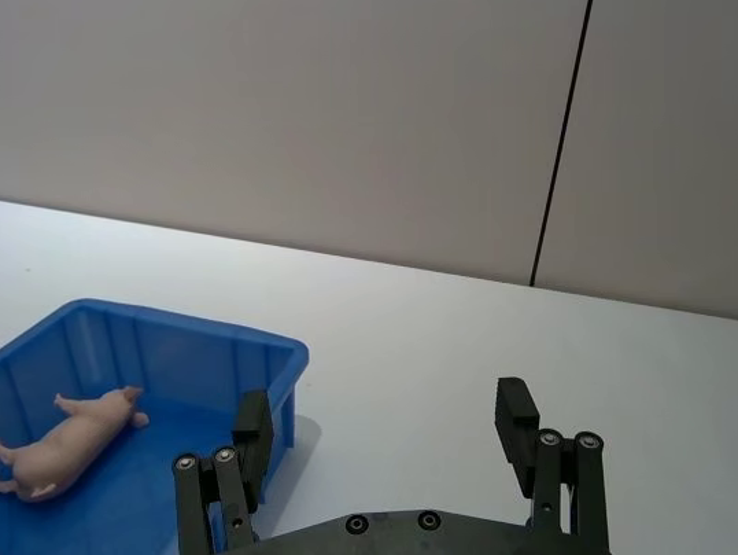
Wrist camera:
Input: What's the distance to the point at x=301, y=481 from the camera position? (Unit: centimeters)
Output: About 34.3 centimeters.
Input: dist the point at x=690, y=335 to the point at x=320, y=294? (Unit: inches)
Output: They're about 13.8 inches apart.
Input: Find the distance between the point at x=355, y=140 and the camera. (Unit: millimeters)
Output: Looks like 549 millimeters.
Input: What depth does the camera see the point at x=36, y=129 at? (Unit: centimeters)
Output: 63.0 centimeters, roughly.
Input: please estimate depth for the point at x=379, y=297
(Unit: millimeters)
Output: The depth is 536 millimeters.
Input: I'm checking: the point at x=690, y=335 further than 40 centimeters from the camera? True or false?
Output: true
